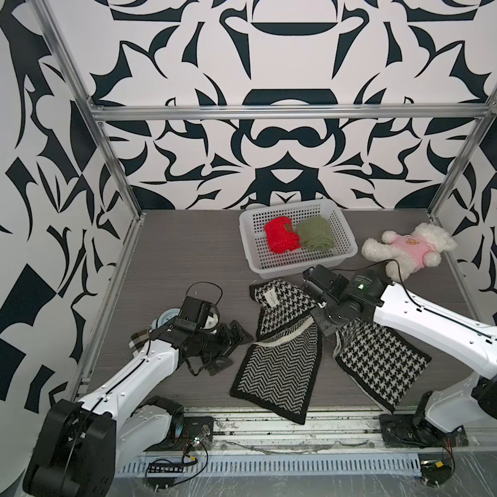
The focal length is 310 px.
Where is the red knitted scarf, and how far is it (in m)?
(280, 240), 1.041 m
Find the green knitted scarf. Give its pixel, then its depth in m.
(315, 233), 1.061 m
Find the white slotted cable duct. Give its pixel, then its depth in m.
(369, 463), 0.723 m
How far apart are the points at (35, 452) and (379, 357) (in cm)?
75.3
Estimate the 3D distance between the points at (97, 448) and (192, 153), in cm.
87.1
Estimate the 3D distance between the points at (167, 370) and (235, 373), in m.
0.310
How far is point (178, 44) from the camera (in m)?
0.809
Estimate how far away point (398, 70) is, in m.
0.863
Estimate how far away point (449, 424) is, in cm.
60.8
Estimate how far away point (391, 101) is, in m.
0.938
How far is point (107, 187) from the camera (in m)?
1.069
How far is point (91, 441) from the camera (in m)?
0.401
